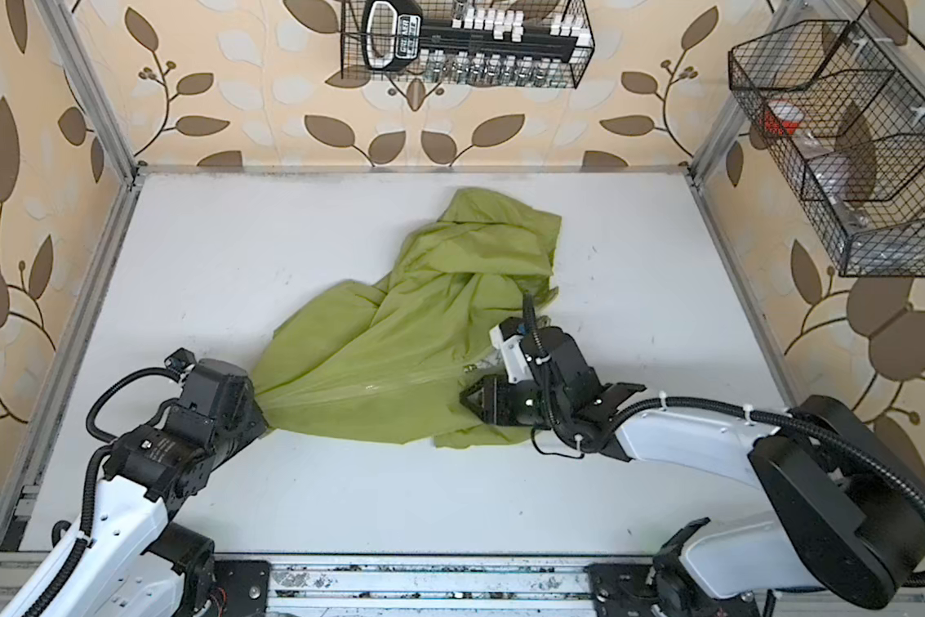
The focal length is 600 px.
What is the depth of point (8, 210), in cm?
88.5
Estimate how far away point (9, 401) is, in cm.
88.5
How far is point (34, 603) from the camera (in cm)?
45.2
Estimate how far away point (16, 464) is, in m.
0.909
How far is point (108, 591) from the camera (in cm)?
49.9
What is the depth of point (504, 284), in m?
0.989
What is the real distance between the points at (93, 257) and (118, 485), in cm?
71.2
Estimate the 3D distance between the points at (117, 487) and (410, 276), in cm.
56.3
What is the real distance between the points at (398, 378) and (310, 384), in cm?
13.7
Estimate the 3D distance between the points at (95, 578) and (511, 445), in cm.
55.7
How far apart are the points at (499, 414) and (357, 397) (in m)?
0.207
